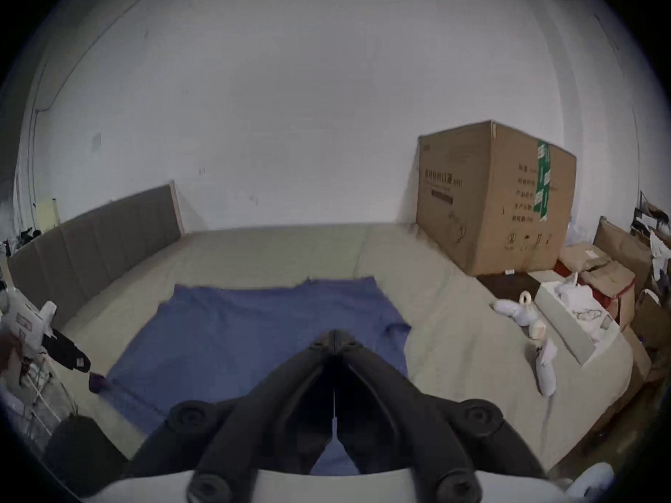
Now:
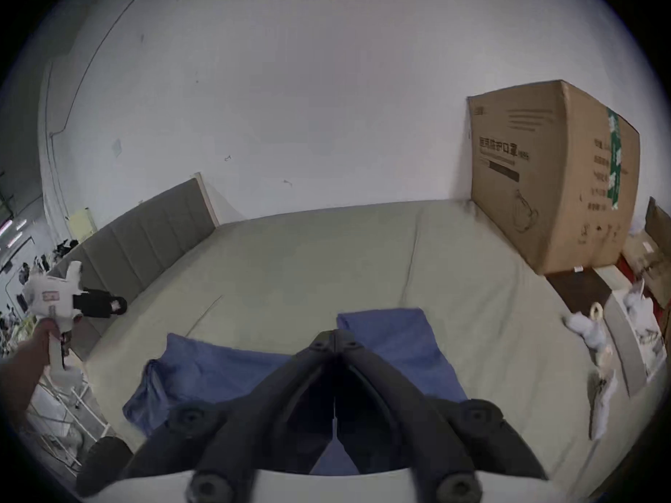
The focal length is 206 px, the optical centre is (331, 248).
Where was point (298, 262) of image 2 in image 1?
[260, 265]
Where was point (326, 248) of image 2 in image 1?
[285, 255]
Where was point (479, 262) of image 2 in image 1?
[415, 268]
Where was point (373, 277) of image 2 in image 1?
[324, 277]
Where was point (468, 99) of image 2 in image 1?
[419, 138]
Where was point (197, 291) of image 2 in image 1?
[166, 285]
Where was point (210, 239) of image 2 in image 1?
[176, 244]
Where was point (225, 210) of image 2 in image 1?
[192, 218]
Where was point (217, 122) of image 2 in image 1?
[197, 134]
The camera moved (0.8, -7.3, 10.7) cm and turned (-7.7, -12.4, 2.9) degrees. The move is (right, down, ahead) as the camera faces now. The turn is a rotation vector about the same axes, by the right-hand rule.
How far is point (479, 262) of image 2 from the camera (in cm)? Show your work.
In image 1: (415, 268)
Lens distortion: too large to triangulate
Depth ≈ 47.4 cm
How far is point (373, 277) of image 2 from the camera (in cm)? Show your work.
In image 1: (324, 277)
Lens distortion: small
Without the rotation = (324, 277) rotated by (7.7, 12.4, -2.9) degrees = (370, 248)
Shift in y = 248 - 277 = -29 px
Pixels from centre = 248 - 248 = 0 px
Depth = (focal length * move down - pixels from centre * move ahead) / shift = (206 * (-7.3) - 0 * 10.7) / (-29) = (-1503.8 - 0) / (-29) = -1503.8 / (-29) = 51.9 cm
